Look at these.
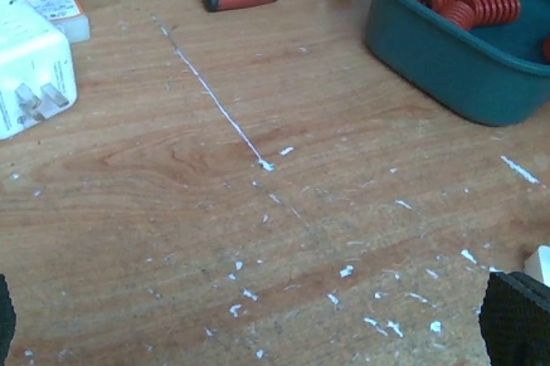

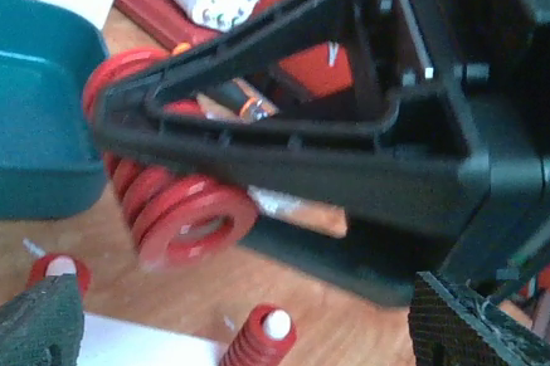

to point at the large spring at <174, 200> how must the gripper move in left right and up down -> left 0.6 inches; up 0.5 inches
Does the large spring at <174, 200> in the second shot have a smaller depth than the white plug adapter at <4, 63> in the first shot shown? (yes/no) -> yes
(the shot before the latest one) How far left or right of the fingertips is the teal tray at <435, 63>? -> right 5.2 inches
